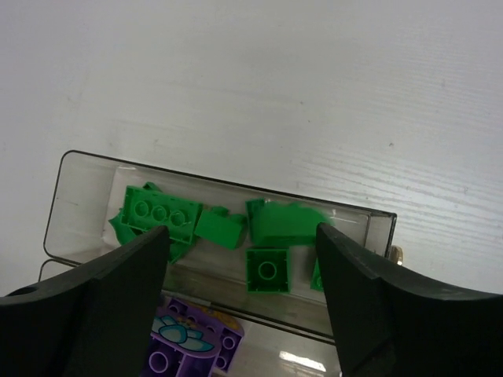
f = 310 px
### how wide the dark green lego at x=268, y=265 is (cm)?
3.1 centimeters.

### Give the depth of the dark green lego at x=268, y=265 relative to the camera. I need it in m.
0.224 meters.

